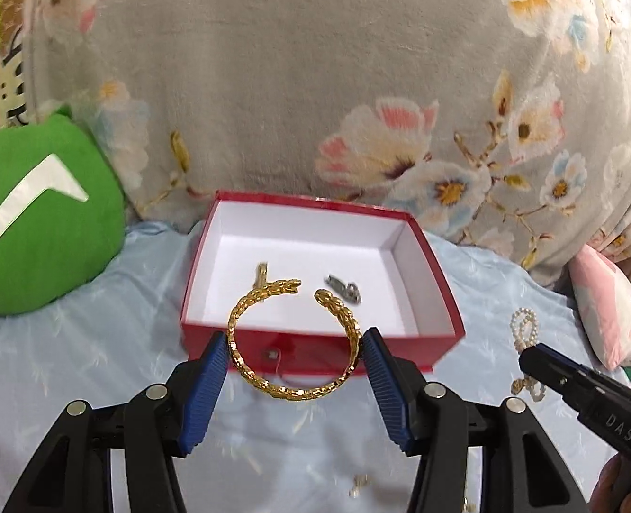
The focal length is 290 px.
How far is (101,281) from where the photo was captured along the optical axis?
0.356m

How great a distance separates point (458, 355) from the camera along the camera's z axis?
0.401 metres

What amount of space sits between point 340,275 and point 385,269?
0.294 ft

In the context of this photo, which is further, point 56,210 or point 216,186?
point 216,186

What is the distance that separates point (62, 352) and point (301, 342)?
310 mm

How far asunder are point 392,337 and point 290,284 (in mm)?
187

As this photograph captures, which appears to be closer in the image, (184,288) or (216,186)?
(184,288)

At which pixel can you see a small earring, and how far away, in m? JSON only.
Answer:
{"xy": [357, 483], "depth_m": 0.230}

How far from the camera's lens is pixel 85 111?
0.313 metres

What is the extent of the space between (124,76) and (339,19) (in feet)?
0.994

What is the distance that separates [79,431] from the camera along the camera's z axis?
0.154ft

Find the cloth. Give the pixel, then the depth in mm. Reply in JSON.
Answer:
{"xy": [56, 377], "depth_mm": 222}

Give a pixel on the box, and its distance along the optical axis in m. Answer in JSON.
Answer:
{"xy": [436, 277], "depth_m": 0.399}

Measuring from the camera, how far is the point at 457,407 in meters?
0.067

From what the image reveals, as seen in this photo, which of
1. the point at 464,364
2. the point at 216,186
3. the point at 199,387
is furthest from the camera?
the point at 216,186

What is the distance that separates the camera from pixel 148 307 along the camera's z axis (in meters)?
0.341

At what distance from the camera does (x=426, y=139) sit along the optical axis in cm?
42.1

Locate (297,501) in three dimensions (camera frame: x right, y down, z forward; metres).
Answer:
(-0.012, 0.234, 0.206)

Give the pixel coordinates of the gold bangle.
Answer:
(293,338)

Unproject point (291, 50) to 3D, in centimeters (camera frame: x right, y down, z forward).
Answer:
(-2.6, -26.9, 31.3)

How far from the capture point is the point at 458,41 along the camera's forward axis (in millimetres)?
297
